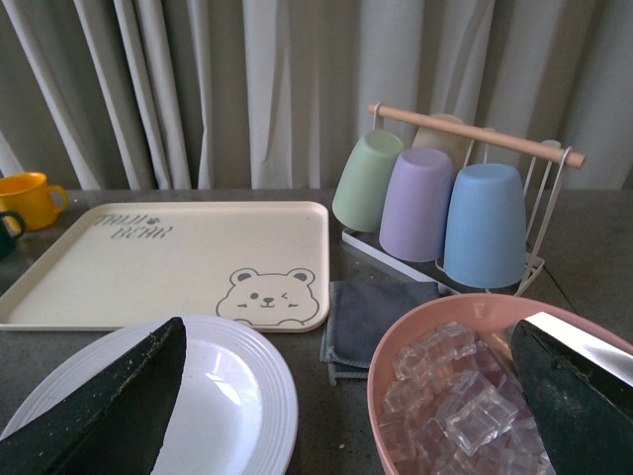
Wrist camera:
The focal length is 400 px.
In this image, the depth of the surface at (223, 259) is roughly 52.3 centimeters.
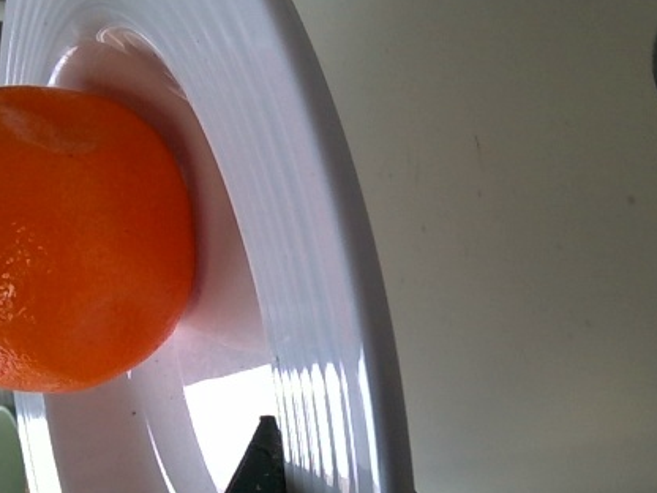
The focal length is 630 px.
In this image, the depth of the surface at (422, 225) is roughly 18.2 centimeters.
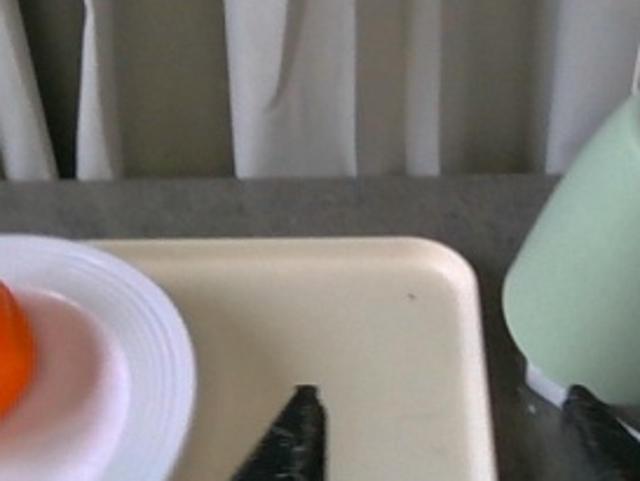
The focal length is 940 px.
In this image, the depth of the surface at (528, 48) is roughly 51.4 centimeters.
